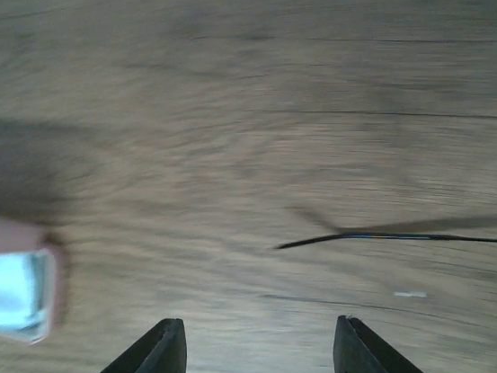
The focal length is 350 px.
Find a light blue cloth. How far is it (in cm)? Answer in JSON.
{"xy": [2, 283], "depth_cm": 24.5}
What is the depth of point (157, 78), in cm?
22.5
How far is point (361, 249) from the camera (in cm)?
20.3
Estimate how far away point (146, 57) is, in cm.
22.5
